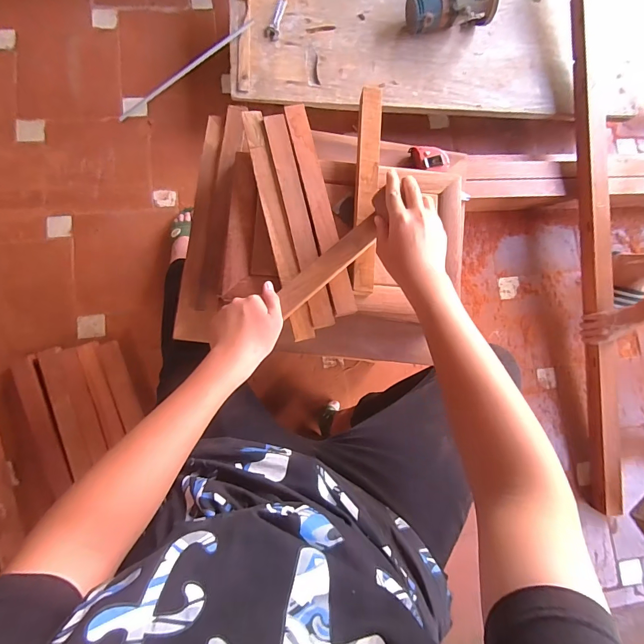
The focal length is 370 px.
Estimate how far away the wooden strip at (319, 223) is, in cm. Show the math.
Edge pixels: (293, 104), (347, 314)
Actual size ≈ 32.4 cm
Apparent size = sqrt((347 - 293)^2 + (314 - 104)^2) = 217 px
Depth = focal length * actual size / apparent size = 370 * 32.4 / 217 = 55.2 cm
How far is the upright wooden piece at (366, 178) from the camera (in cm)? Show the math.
Edge pixels: (372, 86), (361, 296)
Actual size ≈ 32.2 cm
Apparent size = sqrt((372 - 361)^2 + (296 - 86)^2) = 210 px
Depth = focal length * actual size / apparent size = 370 * 32.2 / 210 = 56.7 cm
